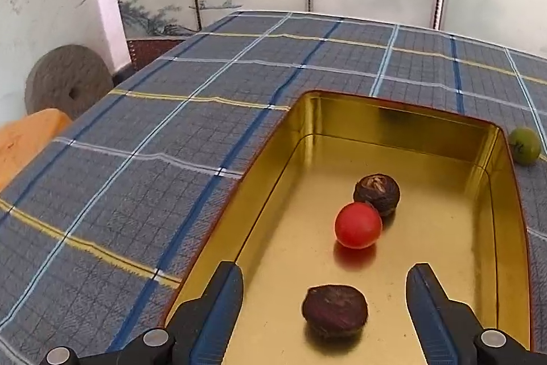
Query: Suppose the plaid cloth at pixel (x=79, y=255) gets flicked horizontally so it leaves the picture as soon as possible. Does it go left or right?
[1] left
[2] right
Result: 1
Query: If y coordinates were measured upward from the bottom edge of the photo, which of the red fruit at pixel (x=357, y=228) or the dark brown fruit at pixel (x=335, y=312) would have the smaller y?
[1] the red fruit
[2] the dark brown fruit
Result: 2
